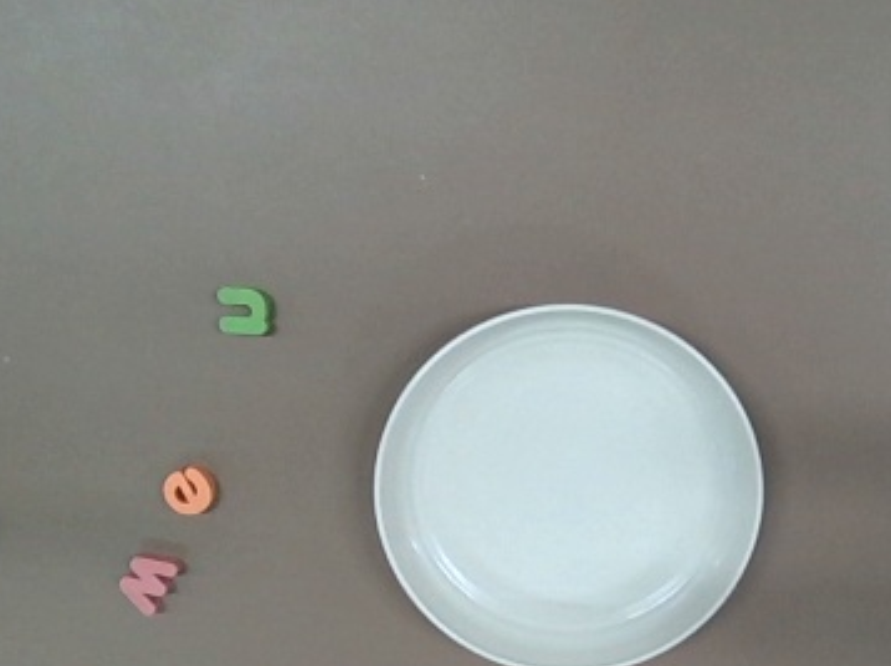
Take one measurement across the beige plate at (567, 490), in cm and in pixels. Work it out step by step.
True size: about 19.8 cm
Edges: (375, 491), (762, 491)
Size in the image = 762 - 375 = 387 px
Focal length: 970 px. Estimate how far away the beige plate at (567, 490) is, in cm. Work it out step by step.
Depth = focal length * true size / size in the image = 970 * 19.8 / 387 = 49.6 cm
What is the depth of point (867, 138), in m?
0.47
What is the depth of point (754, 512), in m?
0.50
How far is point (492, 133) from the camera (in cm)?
46.7
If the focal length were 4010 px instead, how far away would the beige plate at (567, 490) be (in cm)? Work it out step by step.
Depth = focal length * true size / size in the image = 4010 * 19.8 / 387 = 205.2 cm
